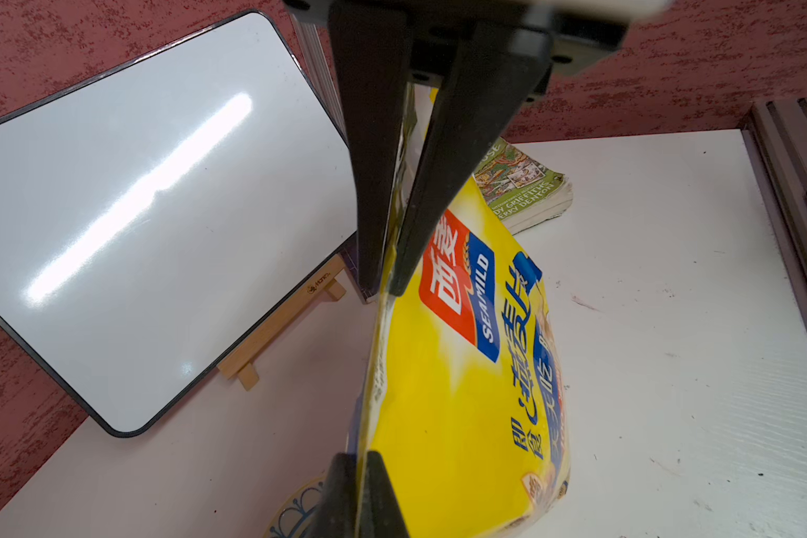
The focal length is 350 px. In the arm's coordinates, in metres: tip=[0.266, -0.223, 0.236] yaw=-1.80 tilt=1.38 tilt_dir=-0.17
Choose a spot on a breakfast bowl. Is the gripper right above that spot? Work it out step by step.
Breakfast bowl: at (285, 528)
Spot straight below the gripper: below the image
Error right in the image ≈ -0.114 m
Error up in the image ≈ 0.050 m
Image right, in the arm's axes = (cos(yaw), sin(yaw)) = (cos(-1.80), sin(-1.80)) = (-0.227, -0.974)
Image up, in the arm's axes = (-sin(yaw), cos(yaw)) = (0.974, -0.227)
Move = error right · image right + error up · image up = -0.114 · (-0.227, -0.974) + 0.050 · (0.974, -0.227) = (0.075, 0.100) m
Target = tip + move = (0.266, -0.223) + (0.075, 0.100) = (0.341, -0.123) m
Length of the move = √(0.075² + 0.100²) = 0.125 m
Lined up (within 0.02 m)? 0.125 ≥ 0.02, so no
